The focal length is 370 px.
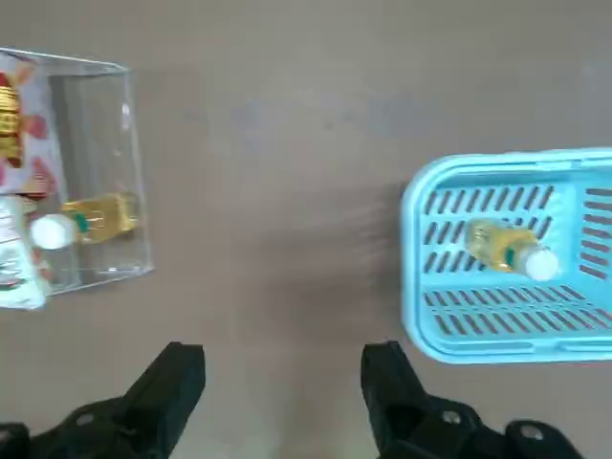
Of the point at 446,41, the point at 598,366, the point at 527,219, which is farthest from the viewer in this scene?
the point at 598,366

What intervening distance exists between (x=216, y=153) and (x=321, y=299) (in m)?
0.283

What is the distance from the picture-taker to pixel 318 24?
1.708ft

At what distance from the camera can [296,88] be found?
539 millimetres

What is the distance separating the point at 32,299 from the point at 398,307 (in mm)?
508

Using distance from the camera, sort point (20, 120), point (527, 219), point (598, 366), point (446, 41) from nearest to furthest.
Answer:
1. point (20, 120)
2. point (446, 41)
3. point (527, 219)
4. point (598, 366)

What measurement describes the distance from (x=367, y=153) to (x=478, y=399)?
45.7 cm

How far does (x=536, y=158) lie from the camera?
1.231 feet

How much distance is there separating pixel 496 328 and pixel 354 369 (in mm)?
256

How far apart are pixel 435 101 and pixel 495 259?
240 mm

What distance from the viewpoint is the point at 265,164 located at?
1.845 ft

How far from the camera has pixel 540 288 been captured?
558mm

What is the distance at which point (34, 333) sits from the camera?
0.631 metres

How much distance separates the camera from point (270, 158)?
560mm

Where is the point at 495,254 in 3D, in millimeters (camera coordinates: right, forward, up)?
(240, 474, -28)

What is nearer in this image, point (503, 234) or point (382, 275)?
point (503, 234)

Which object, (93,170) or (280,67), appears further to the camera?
(93,170)

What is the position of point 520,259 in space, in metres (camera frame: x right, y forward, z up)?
(0.246, 0.427, -0.030)

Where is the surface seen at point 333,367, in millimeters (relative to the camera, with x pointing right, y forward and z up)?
(41, 625, -227)

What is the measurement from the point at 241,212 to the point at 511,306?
1.354 feet

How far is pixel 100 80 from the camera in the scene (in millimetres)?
545

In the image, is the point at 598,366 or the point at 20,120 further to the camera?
the point at 598,366

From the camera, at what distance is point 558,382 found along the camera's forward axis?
61.6 cm
